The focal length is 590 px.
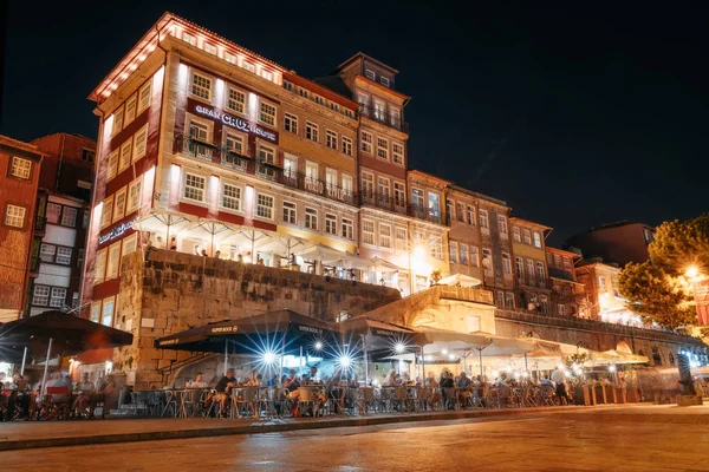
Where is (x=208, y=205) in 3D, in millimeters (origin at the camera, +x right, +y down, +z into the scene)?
(-7448, -1538, 29906)

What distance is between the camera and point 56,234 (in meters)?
39.1

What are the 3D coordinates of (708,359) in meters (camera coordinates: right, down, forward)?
(34.41, 12.01, 56.97)

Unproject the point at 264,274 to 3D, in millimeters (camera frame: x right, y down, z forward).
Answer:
(-4242, 1802, 27500)

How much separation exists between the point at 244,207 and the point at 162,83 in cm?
750

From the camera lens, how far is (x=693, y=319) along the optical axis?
26125mm

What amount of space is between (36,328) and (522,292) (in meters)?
38.9

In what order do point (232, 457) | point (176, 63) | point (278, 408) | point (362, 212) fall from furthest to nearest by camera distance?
point (362, 212) > point (176, 63) > point (278, 408) > point (232, 457)

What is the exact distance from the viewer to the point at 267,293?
27.4m

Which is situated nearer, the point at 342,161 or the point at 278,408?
the point at 278,408

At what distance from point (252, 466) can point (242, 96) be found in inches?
1128

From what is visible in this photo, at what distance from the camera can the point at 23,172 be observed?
118 ft

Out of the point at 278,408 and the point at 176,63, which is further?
the point at 176,63

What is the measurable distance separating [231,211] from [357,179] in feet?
33.2

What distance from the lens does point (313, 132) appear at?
1427 inches

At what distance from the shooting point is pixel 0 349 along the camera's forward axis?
19.1 meters

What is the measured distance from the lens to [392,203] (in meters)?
39.4

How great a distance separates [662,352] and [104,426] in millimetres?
48449

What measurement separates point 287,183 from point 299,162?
203 centimetres

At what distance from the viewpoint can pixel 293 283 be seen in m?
28.6

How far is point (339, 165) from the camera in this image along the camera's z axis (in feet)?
122

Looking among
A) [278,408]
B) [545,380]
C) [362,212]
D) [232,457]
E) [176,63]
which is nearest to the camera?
[232,457]
